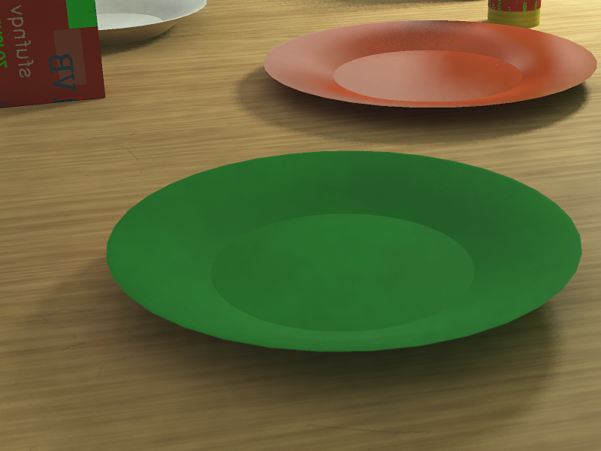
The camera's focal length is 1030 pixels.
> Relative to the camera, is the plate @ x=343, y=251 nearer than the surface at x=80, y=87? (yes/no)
yes
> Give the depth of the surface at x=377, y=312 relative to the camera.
43.1 cm
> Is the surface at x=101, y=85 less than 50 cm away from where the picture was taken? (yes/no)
no
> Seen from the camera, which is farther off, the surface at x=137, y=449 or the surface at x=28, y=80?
the surface at x=28, y=80
